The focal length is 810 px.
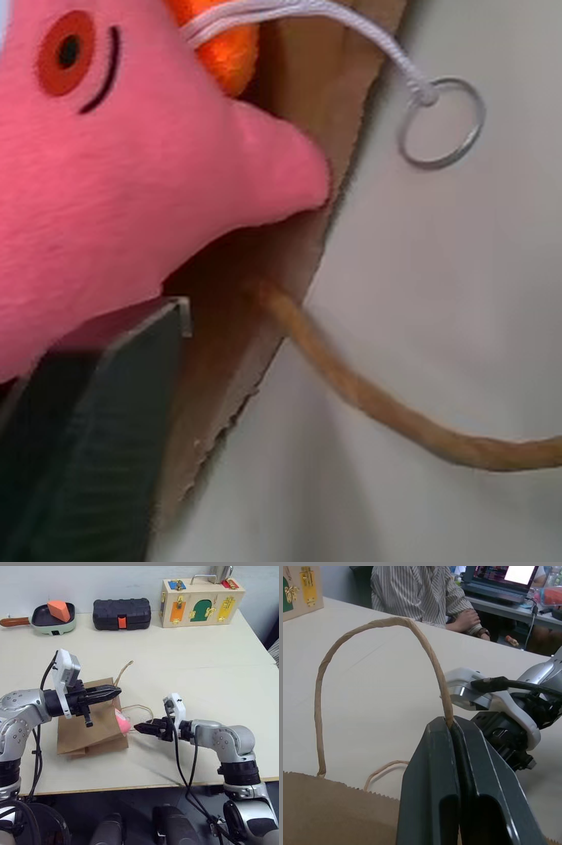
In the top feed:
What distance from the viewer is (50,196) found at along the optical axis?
106 millimetres

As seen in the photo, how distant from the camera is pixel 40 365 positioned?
7.6cm

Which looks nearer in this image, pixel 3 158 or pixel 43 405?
pixel 43 405

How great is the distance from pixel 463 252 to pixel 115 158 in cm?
5.9

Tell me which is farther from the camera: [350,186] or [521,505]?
[350,186]

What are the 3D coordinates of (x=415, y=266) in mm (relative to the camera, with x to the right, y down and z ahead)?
(24, -3, 141)

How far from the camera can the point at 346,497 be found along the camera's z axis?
0.458 feet

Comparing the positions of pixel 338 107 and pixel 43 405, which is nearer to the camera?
pixel 43 405

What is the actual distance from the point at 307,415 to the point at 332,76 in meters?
0.065

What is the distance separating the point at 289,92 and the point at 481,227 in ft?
0.175

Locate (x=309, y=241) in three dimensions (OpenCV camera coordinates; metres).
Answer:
(0.006, -0.008, 0.158)

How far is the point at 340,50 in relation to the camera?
0.157 m

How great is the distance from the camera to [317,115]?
0.521 feet

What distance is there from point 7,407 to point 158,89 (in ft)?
0.208

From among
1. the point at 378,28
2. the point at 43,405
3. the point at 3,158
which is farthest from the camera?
the point at 378,28

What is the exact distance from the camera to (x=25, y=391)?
7.3 cm

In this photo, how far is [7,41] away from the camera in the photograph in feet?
0.351

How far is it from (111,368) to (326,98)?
0.313 feet

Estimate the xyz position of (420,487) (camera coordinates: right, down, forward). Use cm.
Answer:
(2.2, 3.3, 13.0)

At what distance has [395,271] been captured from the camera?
0.145 m

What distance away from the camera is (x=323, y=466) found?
14.5 centimetres

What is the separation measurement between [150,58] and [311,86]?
4.8 cm

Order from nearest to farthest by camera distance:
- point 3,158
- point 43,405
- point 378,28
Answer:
point 43,405 → point 3,158 → point 378,28
